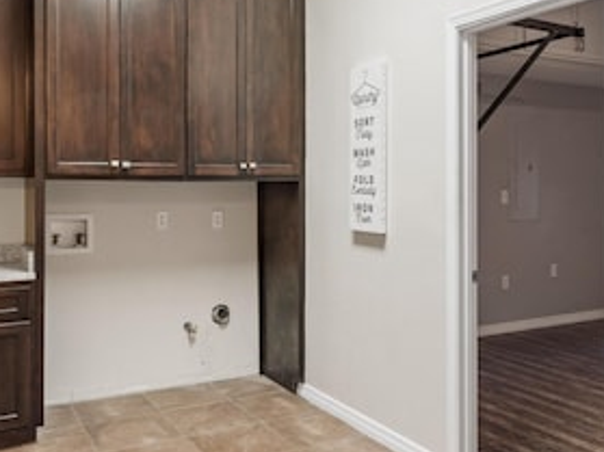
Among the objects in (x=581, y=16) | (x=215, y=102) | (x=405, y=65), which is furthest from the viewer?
(x=581, y=16)

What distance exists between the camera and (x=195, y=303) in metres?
4.22

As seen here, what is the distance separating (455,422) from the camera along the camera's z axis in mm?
2889

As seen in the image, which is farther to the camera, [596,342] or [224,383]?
[596,342]

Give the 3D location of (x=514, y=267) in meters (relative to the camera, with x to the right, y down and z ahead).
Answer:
(1.90, 0.36, 5.99)

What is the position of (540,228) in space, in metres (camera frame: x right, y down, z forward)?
(2.19, 0.01, 6.12)

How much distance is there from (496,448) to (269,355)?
1588mm

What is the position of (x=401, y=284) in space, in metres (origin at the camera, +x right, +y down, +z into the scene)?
(0.47, 0.27, 3.20)

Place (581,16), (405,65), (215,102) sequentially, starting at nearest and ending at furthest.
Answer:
(405,65)
(215,102)
(581,16)

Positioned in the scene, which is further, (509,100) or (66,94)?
(509,100)

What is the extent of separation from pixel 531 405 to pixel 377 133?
1930mm

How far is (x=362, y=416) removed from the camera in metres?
3.50

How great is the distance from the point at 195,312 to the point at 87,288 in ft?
2.26

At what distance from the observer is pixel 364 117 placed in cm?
337

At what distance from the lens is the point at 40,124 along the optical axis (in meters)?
3.21

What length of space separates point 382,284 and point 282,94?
4.25 feet

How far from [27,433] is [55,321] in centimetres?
73

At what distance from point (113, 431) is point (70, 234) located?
1119mm

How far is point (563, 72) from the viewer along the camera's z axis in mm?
5312

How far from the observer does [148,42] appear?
3454 millimetres

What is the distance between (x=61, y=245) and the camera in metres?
3.80

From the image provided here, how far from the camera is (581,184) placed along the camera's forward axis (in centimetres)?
637

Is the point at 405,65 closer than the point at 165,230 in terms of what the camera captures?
Yes
